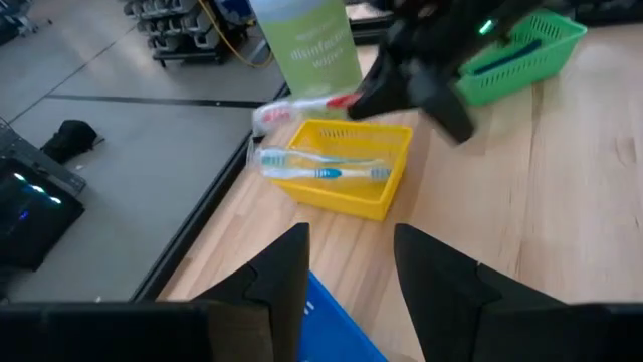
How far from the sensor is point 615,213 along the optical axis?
30.2 cm

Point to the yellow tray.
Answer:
(354,197)

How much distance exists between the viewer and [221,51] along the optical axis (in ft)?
9.451

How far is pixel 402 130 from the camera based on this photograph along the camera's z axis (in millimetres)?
382

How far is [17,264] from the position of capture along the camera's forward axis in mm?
1718

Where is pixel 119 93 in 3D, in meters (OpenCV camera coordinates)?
(-2.008, -0.891, 3.156)

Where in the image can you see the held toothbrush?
(299, 104)

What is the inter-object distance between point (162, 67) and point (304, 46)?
3.457m

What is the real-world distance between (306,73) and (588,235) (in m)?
0.348

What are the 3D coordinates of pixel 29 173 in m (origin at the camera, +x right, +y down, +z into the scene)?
(-1.680, -0.061, 1.836)

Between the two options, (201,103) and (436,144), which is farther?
(201,103)

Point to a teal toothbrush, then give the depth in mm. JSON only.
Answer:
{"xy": [324, 171], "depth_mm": 395}

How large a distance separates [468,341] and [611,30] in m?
0.600

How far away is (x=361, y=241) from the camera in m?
0.367

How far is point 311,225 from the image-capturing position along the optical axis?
15.86 inches

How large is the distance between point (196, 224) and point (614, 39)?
24.84 inches

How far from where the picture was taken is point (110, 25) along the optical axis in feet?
14.045

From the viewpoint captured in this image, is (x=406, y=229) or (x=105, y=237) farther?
(x=105, y=237)

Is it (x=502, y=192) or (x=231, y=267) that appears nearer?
(x=502, y=192)

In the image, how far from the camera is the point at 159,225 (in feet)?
5.850
